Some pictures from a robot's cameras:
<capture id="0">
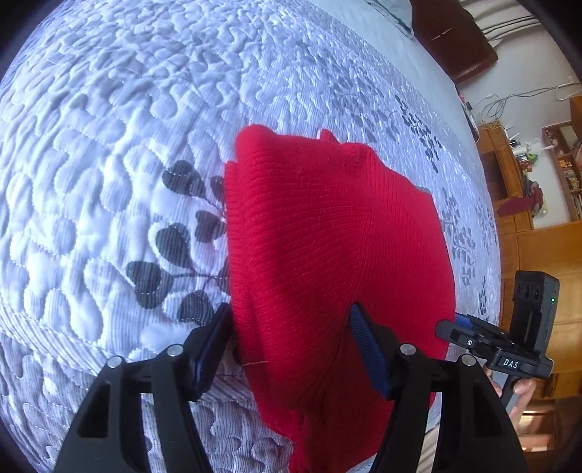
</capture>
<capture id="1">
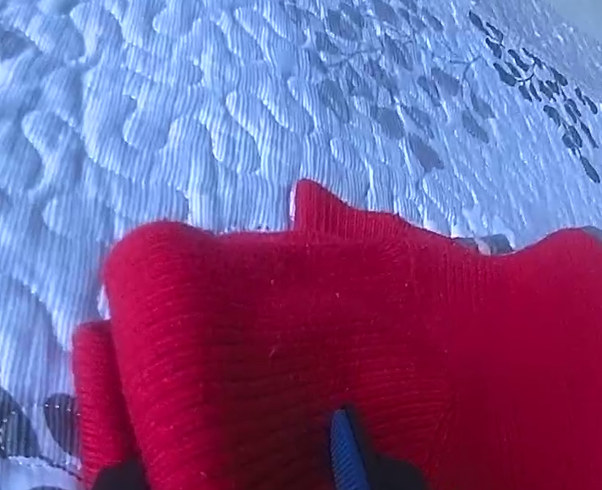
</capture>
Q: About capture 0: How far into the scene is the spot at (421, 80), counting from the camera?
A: 50.5 cm
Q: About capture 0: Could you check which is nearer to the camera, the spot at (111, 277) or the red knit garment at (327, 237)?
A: the spot at (111, 277)
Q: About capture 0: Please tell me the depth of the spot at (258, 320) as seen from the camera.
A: 10.3 cm
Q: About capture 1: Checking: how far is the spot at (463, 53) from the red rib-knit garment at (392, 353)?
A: 29.9 cm
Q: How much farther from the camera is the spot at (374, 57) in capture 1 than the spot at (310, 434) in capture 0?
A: 19.3 cm
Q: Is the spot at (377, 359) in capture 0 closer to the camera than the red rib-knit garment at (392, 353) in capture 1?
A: yes
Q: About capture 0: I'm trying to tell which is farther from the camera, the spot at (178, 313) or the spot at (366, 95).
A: the spot at (366, 95)
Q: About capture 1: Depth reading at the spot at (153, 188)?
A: 16.8 cm
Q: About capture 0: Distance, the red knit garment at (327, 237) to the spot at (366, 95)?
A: 29.7 cm
